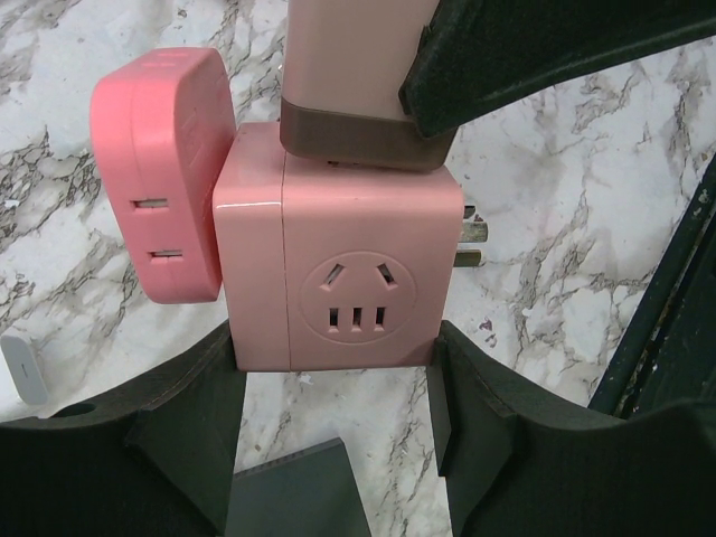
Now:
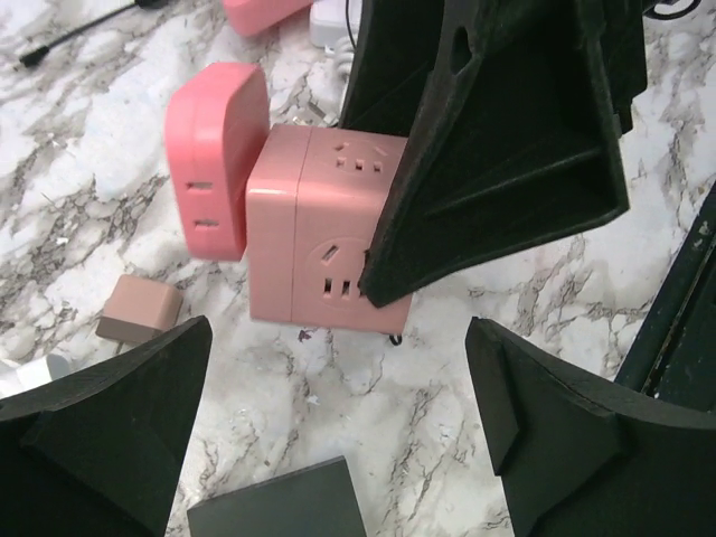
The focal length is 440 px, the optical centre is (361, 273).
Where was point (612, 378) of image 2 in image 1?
[612, 351]
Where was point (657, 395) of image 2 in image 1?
[653, 367]
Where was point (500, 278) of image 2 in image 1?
[502, 247]
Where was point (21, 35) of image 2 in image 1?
out of view
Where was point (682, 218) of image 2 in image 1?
[685, 186]
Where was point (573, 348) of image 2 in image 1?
[575, 321]
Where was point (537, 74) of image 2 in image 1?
moved
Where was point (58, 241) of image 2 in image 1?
[7, 203]
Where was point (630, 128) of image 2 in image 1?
moved
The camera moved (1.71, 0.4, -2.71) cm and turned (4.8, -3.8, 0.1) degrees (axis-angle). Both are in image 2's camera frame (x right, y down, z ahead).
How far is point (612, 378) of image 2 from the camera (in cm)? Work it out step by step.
Same point in image 1: (612, 351)
Lens distortion: small
Without the rotation = (612, 351) rotated by (-4.8, 3.8, -0.1) degrees = (658, 393)
Disparity in x = 658 - 612 = 46 px
Pixels from centre = 658 - 361 = 297 px
Depth = (focal length × move right - pixels from centre × move ahead) / disparity = (440 × 1.71 - 297 × (-2.71)) / 46 = (752.4 - (-804.87)) / 46 = 1557.27 / 46 = 33.9 cm
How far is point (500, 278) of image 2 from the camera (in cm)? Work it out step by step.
Same point in image 1: (502, 247)
Lens distortion: small
Without the rotation = (502, 247) rotated by (-4.8, 3.8, -0.1) degrees = (535, 283)
Disparity in x = 535 - 500 = 35 px
Pixels from centre = 535 - 361 = 174 px
Depth = (focal length × move right - pixels from centre × move ahead) / disparity = (440 × 1.71 - 174 × (-2.71)) / 35 = (752.4 - (-471.54)) / 35 = 1223.94 / 35 = 35.0 cm
